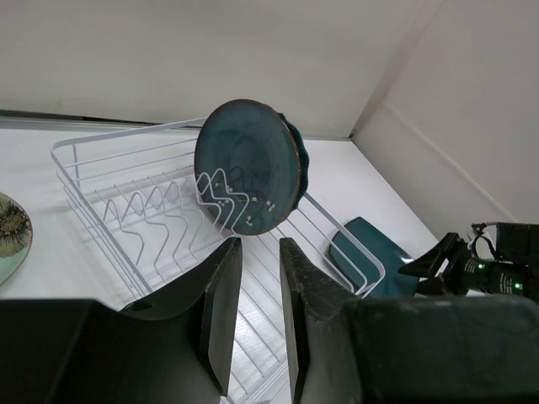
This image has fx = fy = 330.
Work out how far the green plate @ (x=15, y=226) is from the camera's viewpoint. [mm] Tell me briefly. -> The green plate @ (x=15, y=226) is at a depth of 416 mm.
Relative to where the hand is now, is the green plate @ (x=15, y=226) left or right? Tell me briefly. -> With the gripper as reference, the green plate @ (x=15, y=226) sits to the left.
